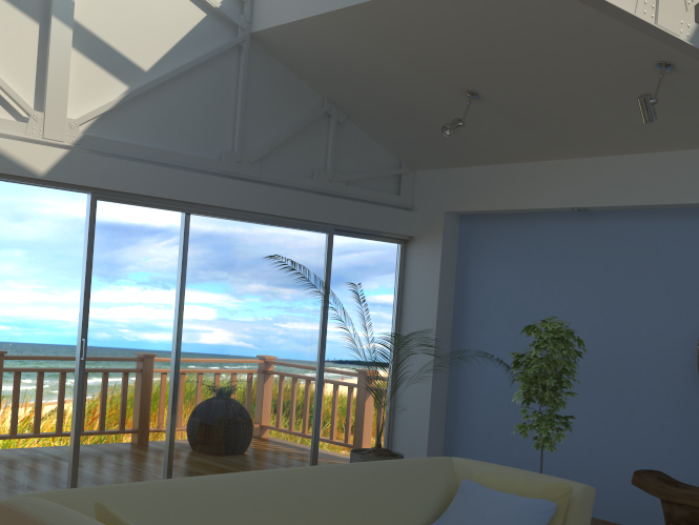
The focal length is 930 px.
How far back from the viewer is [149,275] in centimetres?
614

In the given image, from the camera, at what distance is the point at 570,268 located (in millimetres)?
6911

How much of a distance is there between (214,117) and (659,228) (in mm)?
3159

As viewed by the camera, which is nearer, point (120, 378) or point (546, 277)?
point (120, 378)

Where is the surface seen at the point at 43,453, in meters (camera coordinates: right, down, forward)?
(-2.50, 1.56, 7.54)

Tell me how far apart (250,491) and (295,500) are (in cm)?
22

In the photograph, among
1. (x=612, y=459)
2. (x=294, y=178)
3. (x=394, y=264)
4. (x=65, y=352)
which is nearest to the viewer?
(x=612, y=459)

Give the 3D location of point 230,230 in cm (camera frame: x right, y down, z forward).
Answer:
(-84, -22, 659)

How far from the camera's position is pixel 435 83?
6.43m

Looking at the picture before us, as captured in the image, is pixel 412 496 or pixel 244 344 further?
pixel 244 344

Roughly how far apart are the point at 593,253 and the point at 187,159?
2964 mm

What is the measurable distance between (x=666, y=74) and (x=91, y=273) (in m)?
3.65

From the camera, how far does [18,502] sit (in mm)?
3109

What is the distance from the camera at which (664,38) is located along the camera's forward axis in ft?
9.15

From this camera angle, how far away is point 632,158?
641cm

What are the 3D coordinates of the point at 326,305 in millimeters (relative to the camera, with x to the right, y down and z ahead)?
(-179, 334, 7193)

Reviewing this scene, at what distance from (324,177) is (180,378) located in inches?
75.7

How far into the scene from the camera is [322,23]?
6.22 m

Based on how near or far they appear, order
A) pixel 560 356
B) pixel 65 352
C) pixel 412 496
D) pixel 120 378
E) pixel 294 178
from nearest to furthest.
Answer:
pixel 412 496 < pixel 560 356 < pixel 120 378 < pixel 294 178 < pixel 65 352

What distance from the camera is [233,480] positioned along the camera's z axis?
3738 mm

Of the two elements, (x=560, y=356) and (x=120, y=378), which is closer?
(x=560, y=356)

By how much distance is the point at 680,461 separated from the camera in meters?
6.15

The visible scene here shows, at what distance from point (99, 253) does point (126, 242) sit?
0.67 feet
